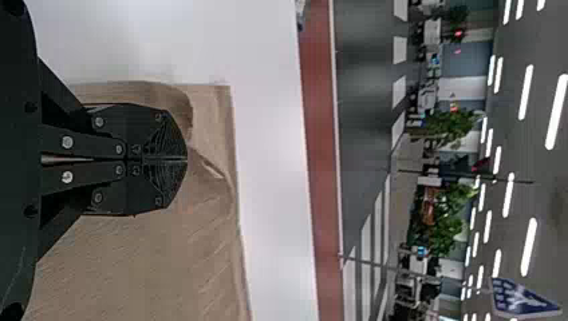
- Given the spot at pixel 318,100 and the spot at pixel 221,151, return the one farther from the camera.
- The spot at pixel 318,100 is the more distant one.
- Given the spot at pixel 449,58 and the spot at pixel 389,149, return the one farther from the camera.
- The spot at pixel 449,58 is the more distant one.
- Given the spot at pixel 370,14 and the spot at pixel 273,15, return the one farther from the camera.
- The spot at pixel 370,14 is the more distant one.
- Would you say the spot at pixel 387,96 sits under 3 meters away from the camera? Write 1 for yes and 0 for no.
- 0
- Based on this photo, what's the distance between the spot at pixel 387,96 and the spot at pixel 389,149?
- They're about 1.13 meters apart.
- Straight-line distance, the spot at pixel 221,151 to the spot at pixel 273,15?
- That's roughly 0.22 meters.
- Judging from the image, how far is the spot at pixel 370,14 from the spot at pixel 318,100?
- Best guess: 2.22 meters.
